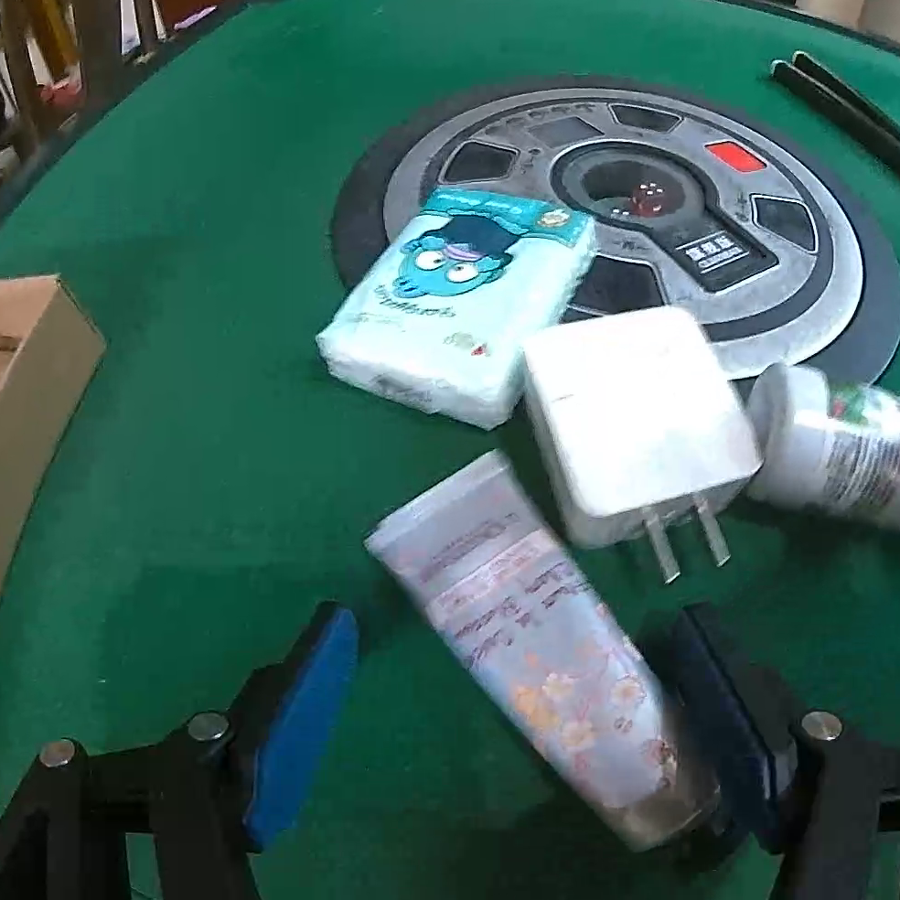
### Where along the depth axis is the white bottle, counting from the camera? No need to be exact.
approximately 11 cm

### Of the blue tissue pack and the round dice panel, which is a longer way from the camera?
the round dice panel

### Does the flowered cream tube measure less than 6 cm from side to side?
yes

### Of the two, the green felt table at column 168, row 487 and the flowered cream tube, which is closest to the camera?
the flowered cream tube

### The white charger at column 635, row 414 to the white bottle at column 882, row 451, how far? No need to be exact.
approximately 6 cm

